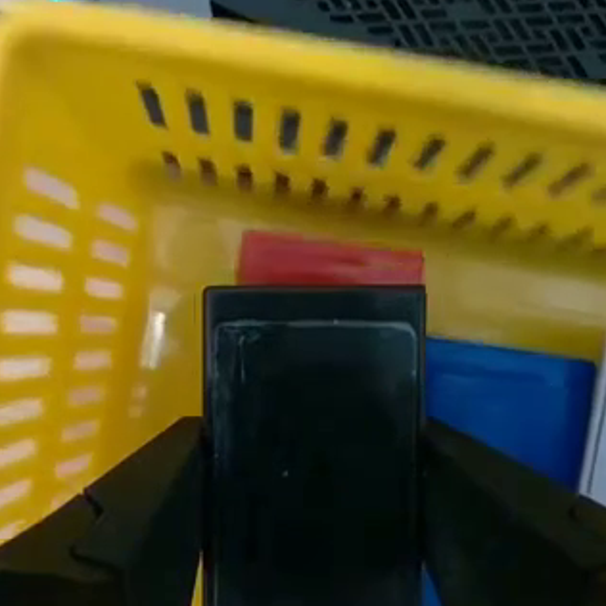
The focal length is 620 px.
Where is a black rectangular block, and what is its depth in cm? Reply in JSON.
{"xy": [317, 474], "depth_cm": 9.5}
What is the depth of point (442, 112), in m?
0.08
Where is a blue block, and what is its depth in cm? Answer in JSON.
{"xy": [509, 397], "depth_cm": 11.8}
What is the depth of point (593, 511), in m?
0.07
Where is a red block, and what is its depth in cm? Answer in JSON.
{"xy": [328, 259], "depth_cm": 11.1}
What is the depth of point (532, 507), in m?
0.07
